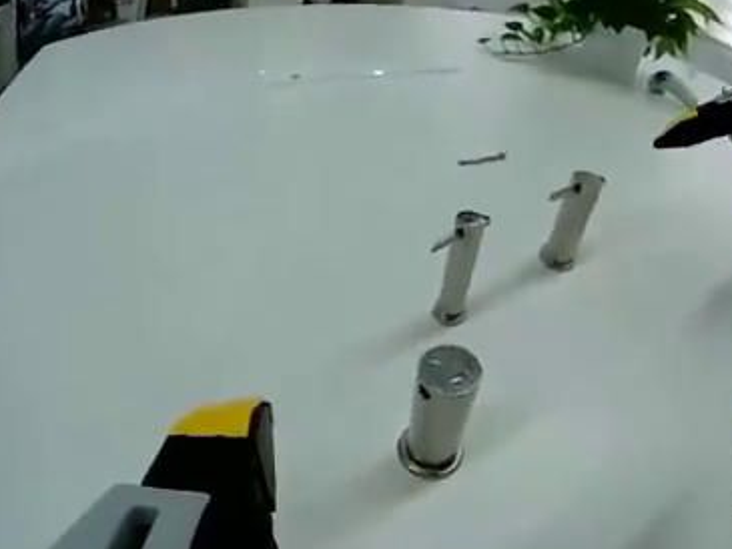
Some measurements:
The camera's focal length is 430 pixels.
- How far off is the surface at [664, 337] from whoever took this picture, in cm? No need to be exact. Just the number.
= 21
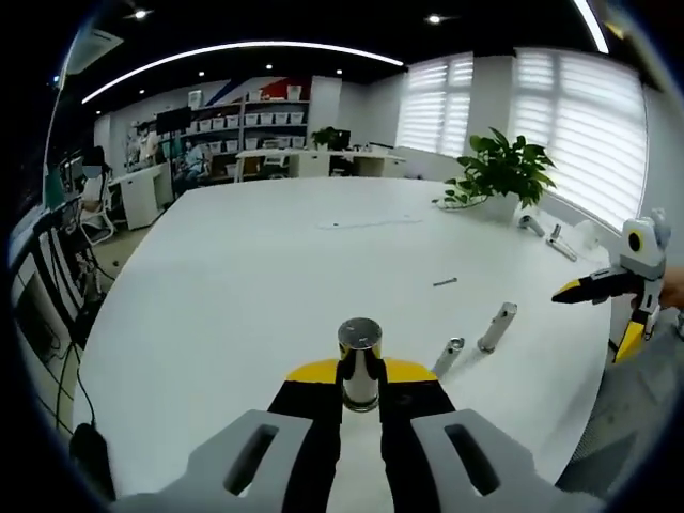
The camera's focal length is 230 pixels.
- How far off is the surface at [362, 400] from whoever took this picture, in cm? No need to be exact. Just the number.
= 11
